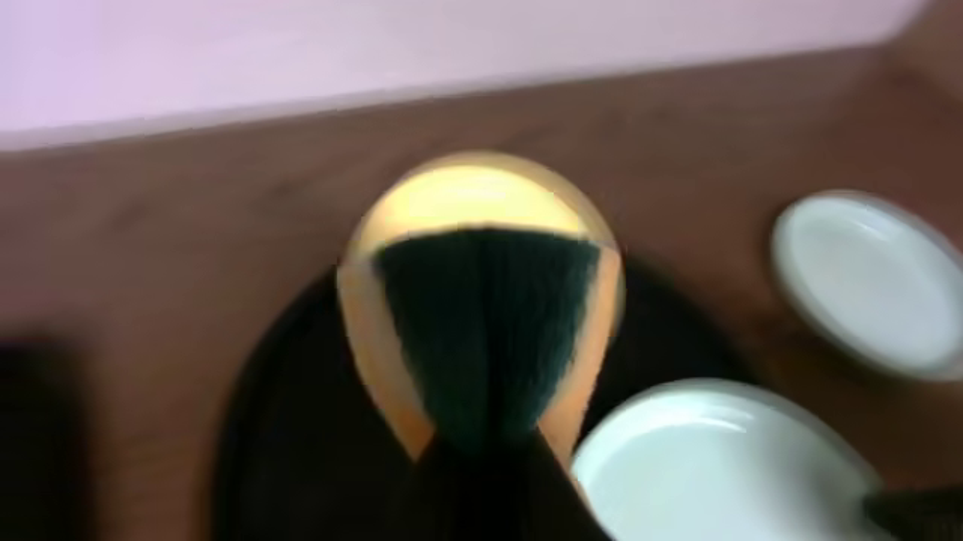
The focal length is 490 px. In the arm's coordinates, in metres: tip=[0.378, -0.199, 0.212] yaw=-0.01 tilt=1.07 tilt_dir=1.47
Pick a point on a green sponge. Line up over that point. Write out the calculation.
Green sponge: at (486, 286)
Where the gripper would land: (479, 444)
Offset right in the picture ≈ -0.002 m
Offset up in the picture ≈ 0.022 m
Picture right, in the arm's axes = (cos(yaw), sin(yaw)) = (cos(-0.01), sin(-0.01)) = (1.000, -0.010)
Picture up, in the arm's axes = (-sin(yaw), cos(yaw)) = (0.010, 1.000)
Move = offset right · picture right + offset up · picture up = -0.002 · (1.000, -0.010) + 0.022 · (0.010, 1.000) = (-0.002, 0.022) m
Target = tip + move = (0.378, -0.199) + (-0.002, 0.022) = (0.376, -0.177) m
Distance to move = √((-0.002)² + 0.022²) = 0.022 m
Lined up to begin with (within 0.02 m)? 0.022 ≥ 0.02, so no
